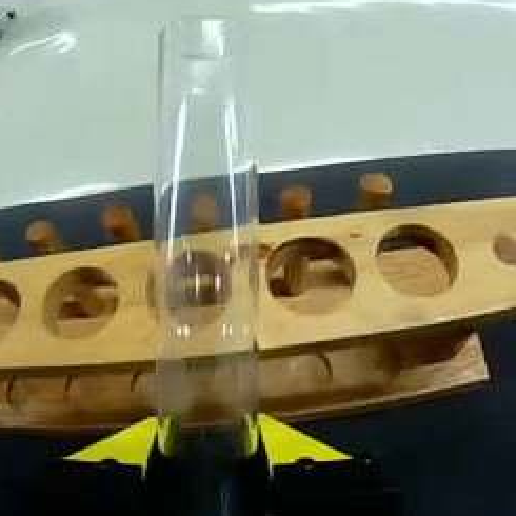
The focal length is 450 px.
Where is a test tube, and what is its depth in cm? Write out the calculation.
Position in the image: (203, 264)
Edge pixels: (156, 378), (255, 378)
Apparent size = 255 - 156 = 99 px
Physical size ≈ 2.1 cm
Depth = focal length × physical size / apparent size = 450 × 2.1 / 99 = 9.5 cm
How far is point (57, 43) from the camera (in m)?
2.05
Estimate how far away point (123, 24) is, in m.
2.05
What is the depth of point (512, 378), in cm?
15.9
